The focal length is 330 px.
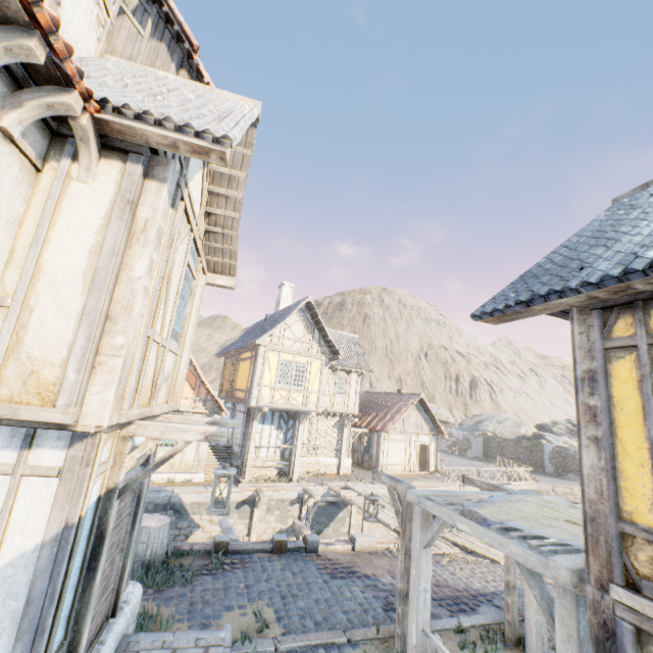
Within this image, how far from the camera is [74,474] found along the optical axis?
3373 millimetres

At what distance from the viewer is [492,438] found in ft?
128

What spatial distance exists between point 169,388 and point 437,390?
71.6 metres

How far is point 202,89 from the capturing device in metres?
6.20

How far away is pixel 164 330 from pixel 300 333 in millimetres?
13493

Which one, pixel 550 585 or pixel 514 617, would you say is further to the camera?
pixel 550 585

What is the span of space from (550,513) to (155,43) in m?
11.3

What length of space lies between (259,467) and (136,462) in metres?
14.6

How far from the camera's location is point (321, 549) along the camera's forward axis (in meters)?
10.2

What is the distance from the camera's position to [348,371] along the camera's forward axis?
904 inches

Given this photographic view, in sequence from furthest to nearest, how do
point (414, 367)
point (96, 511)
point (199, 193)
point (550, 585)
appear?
point (414, 367) → point (550, 585) → point (199, 193) → point (96, 511)

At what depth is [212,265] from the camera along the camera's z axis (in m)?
7.88

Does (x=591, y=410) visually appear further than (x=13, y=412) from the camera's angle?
Yes

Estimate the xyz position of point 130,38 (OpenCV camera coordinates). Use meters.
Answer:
(-3.84, -5.63, 6.38)

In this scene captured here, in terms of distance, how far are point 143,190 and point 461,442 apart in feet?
150

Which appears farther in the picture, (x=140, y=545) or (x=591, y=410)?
(x=140, y=545)

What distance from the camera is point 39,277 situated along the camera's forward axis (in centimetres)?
316

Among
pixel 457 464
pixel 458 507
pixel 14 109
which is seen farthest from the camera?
pixel 457 464

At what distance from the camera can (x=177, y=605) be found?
6863 mm

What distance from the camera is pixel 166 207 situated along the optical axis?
385 centimetres

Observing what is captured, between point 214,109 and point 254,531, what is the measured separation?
1647 centimetres

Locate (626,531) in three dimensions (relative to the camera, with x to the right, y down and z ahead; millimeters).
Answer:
(2831, 1927, 3076)

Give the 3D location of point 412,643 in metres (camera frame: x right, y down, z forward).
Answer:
(1.49, 5.46, 5.62)
